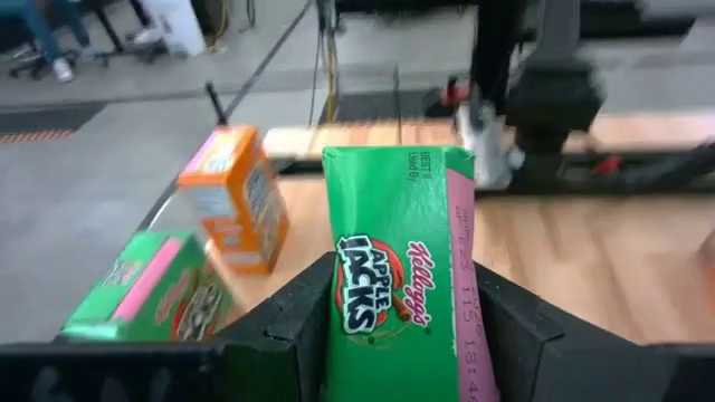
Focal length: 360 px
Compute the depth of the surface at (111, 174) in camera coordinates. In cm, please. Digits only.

219.9

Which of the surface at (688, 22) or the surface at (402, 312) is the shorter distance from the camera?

surface at (402, 312)

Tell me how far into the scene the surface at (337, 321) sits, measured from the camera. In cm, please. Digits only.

7.5

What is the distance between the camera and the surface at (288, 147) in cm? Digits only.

57.2

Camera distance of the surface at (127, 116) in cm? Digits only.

274.0

